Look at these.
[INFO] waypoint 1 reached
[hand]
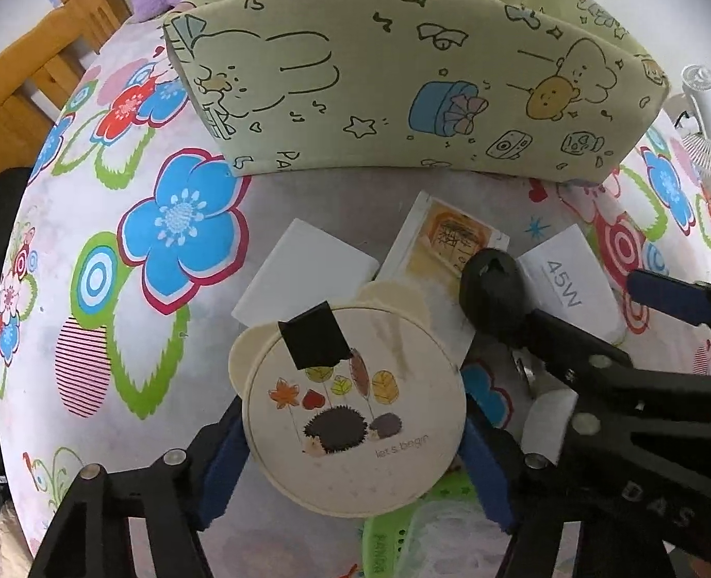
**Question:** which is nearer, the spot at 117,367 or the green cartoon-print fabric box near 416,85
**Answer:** green cartoon-print fabric box near 416,85

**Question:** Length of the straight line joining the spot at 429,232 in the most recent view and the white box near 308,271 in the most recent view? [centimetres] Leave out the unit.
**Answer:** 5.0

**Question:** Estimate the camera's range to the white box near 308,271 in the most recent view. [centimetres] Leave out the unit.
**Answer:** 11.5

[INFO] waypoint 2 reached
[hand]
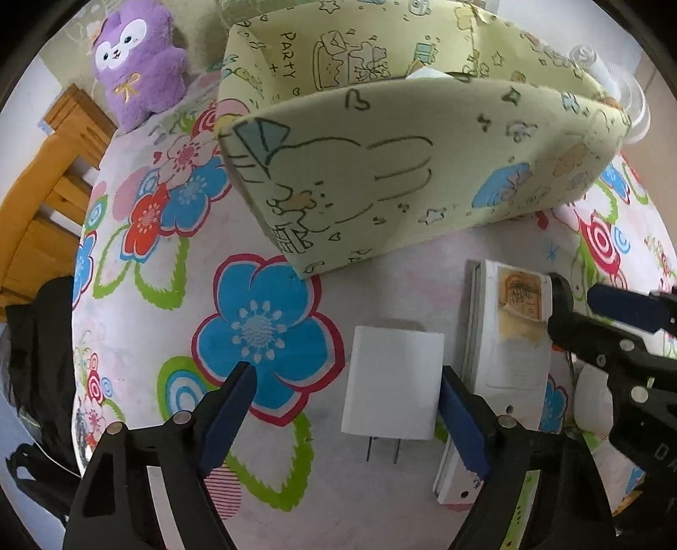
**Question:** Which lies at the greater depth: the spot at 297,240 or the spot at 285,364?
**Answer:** spot at 285,364

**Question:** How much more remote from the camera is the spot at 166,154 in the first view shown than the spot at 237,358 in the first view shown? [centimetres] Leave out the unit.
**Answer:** 6.0

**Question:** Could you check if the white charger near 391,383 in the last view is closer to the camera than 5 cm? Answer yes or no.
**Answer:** no

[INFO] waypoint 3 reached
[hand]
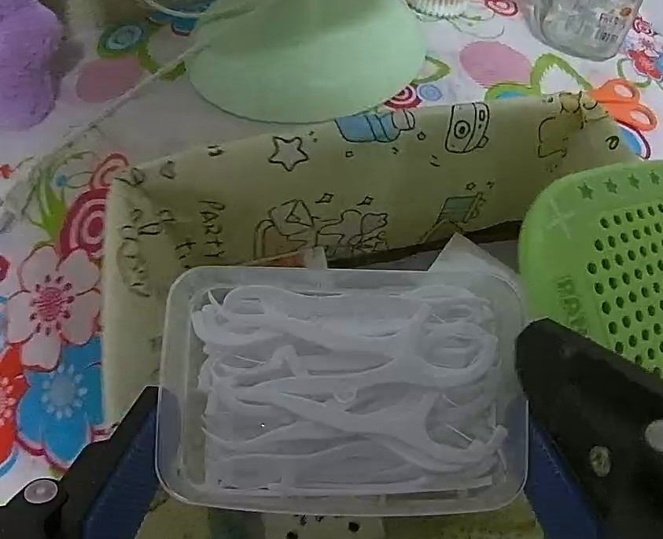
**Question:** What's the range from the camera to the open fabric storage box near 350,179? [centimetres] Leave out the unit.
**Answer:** 17.7

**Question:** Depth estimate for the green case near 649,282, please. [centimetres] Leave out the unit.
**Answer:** 9.9

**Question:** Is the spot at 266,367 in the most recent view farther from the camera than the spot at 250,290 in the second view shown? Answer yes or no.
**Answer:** no

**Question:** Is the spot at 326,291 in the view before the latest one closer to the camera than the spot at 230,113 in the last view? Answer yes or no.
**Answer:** yes

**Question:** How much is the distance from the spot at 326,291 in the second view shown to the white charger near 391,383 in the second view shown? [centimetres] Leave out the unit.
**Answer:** 5.9

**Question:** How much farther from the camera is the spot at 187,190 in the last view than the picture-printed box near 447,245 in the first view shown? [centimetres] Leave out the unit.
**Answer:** 4.5

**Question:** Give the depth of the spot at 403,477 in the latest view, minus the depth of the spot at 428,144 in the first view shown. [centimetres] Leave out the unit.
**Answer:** -2.6

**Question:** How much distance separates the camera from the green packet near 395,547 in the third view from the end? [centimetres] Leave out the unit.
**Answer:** 10.1

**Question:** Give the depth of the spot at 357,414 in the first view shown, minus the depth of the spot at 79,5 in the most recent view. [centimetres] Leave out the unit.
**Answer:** -23.7

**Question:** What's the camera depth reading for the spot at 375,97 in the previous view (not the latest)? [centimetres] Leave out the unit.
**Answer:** 4.4

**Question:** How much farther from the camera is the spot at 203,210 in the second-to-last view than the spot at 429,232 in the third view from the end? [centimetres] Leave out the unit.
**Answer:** 3.6

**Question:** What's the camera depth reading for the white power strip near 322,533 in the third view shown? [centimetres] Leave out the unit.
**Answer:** 15.8

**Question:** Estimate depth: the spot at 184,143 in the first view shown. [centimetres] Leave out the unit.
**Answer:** 16.0

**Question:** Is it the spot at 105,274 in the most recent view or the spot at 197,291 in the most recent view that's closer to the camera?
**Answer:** spot at 197,291 in the most recent view

